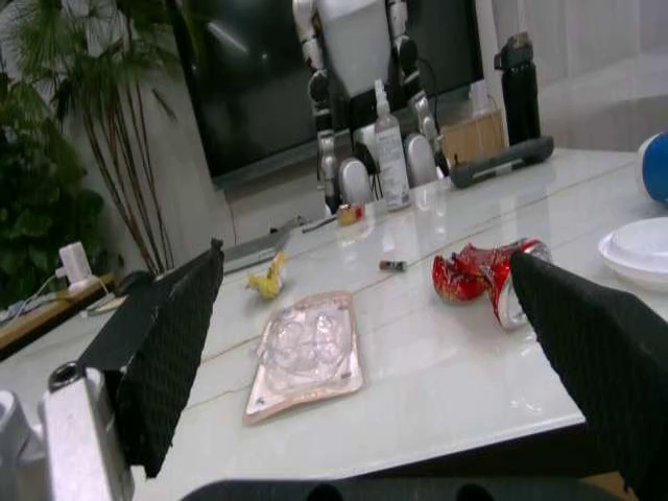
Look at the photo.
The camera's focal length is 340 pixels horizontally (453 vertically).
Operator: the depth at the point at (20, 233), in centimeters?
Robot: 215 centimeters.
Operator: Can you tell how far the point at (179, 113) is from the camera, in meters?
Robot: 2.55 meters.
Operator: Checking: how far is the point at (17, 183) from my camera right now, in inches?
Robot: 90 inches.
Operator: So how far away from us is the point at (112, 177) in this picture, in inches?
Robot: 96 inches.
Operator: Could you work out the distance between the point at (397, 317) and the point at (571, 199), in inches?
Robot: 13 inches.
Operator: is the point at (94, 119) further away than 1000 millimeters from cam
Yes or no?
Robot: Yes.
